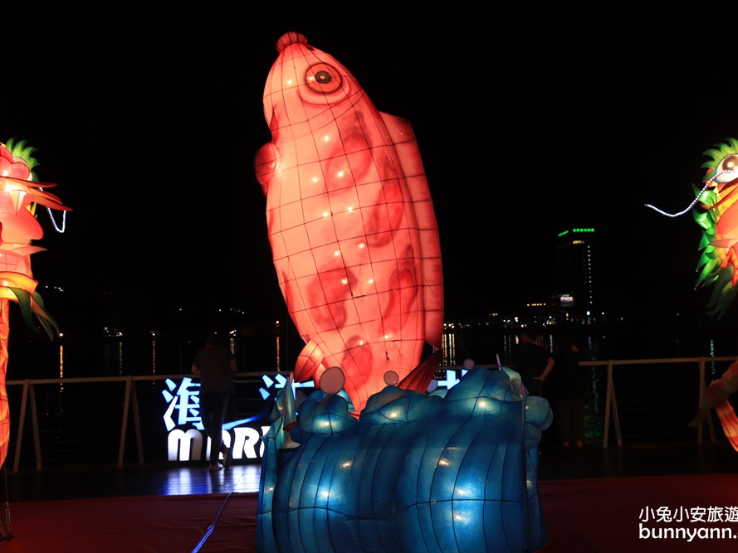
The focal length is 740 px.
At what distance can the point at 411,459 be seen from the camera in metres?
3.72

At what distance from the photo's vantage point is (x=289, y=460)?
4061 millimetres

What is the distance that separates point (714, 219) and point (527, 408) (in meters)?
3.14

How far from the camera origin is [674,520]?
15.7ft

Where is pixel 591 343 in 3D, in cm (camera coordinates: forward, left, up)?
(5650, -1705, -515)

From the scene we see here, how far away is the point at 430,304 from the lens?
15.8ft

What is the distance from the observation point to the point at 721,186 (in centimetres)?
588

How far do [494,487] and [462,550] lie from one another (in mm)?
329

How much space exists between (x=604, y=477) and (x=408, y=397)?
3.23 meters

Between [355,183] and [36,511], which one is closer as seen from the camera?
[355,183]

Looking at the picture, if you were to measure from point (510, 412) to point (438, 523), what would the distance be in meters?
0.67

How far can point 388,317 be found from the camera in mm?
4674

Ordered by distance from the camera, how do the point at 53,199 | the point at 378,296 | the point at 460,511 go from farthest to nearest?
the point at 53,199
the point at 378,296
the point at 460,511

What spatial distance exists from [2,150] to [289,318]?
2.38 meters

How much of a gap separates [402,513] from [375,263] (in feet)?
5.31

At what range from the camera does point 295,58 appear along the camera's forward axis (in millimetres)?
4960

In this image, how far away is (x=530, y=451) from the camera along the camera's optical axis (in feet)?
13.6

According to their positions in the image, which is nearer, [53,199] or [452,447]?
[452,447]

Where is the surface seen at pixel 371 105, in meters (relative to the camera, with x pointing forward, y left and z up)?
(4.92, -0.02, 1.13)

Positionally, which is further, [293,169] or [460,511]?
[293,169]

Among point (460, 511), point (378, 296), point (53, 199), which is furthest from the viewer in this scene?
point (53, 199)

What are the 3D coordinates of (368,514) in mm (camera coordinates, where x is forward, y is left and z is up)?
(3782, 4, -1214)

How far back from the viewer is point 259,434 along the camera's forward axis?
26.1ft
